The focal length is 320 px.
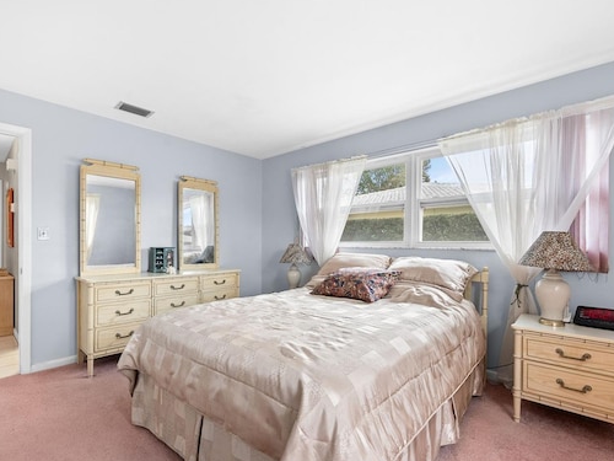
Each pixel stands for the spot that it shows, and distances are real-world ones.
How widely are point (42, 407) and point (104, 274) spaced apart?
1.34 metres

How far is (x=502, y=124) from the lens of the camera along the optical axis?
2.73m

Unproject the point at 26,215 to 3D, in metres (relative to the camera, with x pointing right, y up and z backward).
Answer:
(-2.51, 0.13, -2.78)

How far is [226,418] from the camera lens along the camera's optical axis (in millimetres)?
1319

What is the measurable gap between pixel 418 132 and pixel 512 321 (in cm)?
191

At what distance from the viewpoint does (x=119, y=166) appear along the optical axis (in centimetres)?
334

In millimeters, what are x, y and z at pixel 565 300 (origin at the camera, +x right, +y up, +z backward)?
(1684, -462, -2163)

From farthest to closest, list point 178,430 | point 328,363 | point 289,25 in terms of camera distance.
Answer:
point 289,25 > point 178,430 > point 328,363

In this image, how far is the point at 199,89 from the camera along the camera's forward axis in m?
2.78

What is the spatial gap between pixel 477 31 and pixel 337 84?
1.03 meters

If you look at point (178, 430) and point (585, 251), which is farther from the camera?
point (585, 251)

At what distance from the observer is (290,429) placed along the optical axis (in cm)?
112

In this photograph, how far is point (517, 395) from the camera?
2121 millimetres

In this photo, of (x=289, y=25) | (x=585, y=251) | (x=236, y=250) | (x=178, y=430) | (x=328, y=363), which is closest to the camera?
(x=328, y=363)

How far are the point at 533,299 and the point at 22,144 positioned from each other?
14.7 ft

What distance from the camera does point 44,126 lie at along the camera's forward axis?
2.90 m

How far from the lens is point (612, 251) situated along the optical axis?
2.34m

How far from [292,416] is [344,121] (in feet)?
10.0

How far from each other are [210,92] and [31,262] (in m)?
2.23

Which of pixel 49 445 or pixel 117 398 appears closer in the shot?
pixel 49 445

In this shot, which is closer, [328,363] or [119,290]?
[328,363]

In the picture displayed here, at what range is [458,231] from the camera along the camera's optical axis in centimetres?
309

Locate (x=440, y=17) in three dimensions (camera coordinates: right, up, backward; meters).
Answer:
(0.78, 1.25, -1.98)
